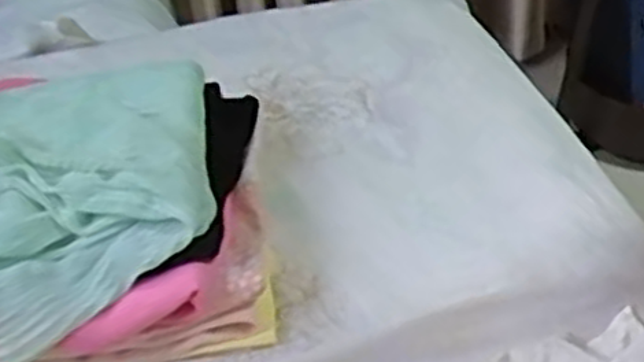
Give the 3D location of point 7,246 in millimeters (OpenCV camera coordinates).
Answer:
(-187, 39, 520)

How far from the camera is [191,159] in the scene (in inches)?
22.58

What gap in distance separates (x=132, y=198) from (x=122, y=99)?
0.358 feet

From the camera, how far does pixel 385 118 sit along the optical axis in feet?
2.416

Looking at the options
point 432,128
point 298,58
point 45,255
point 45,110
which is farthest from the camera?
point 298,58

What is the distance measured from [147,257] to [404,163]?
0.832 ft

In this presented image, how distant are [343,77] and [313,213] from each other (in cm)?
18.1

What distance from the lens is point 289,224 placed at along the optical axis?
62.5cm

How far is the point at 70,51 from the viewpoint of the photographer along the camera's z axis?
847mm

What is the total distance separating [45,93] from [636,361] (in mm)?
436

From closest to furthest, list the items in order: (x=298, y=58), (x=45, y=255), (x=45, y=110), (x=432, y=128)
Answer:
(x=45, y=255) → (x=45, y=110) → (x=432, y=128) → (x=298, y=58)

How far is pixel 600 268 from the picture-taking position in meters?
0.582

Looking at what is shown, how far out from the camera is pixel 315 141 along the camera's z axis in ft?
2.337

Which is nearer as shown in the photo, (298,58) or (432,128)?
(432,128)

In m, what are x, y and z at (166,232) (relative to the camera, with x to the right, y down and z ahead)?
(-0.093, 0.031, 0.522)

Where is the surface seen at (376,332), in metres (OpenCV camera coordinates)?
(0.034, 0.094, 0.539)

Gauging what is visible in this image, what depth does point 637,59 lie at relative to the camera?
125.4 centimetres

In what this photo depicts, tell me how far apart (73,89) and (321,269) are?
222 millimetres

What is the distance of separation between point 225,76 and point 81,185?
255 millimetres

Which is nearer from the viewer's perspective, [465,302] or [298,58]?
[465,302]

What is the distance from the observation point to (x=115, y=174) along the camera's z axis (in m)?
0.538

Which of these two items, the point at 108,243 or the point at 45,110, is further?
the point at 45,110

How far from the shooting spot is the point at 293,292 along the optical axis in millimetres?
589
